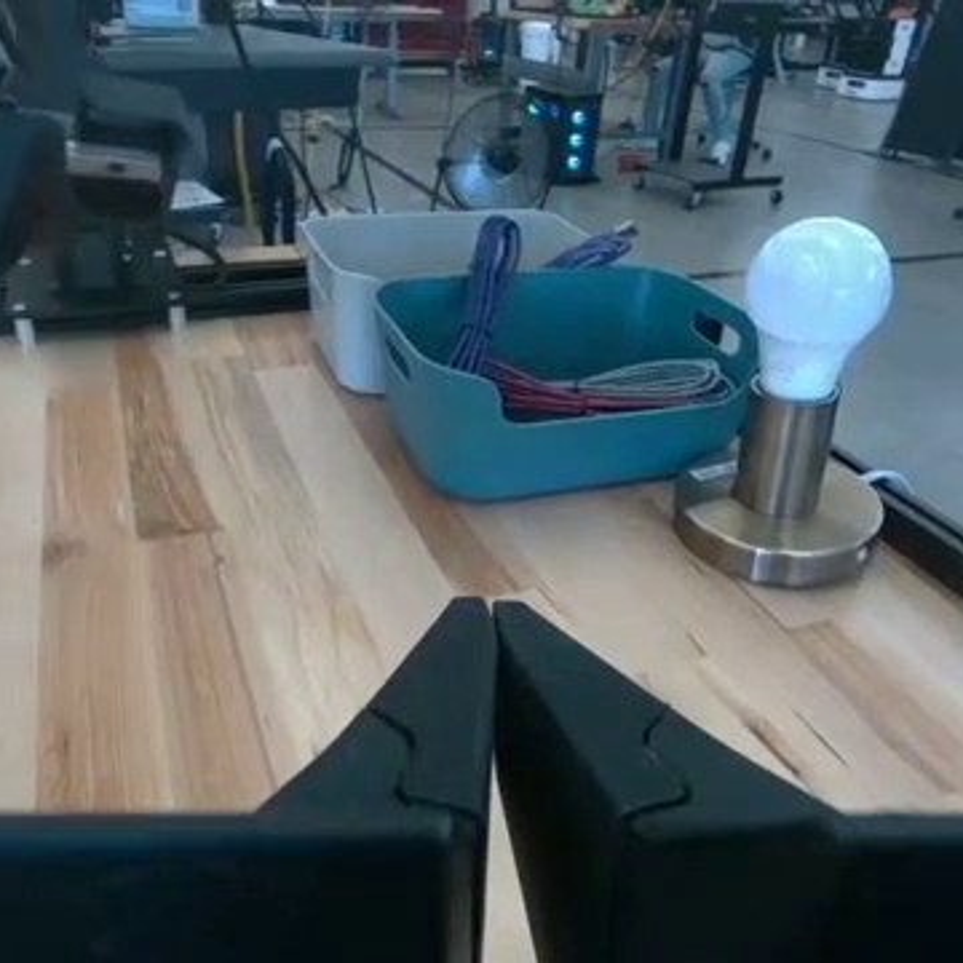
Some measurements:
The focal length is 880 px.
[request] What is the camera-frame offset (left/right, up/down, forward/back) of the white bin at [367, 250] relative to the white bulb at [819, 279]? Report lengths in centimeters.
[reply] 19.7 to the left, 8.8 up, 28.2 forward
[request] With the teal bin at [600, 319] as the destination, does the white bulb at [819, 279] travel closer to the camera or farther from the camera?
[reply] farther
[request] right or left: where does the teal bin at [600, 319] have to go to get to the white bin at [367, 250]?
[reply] left
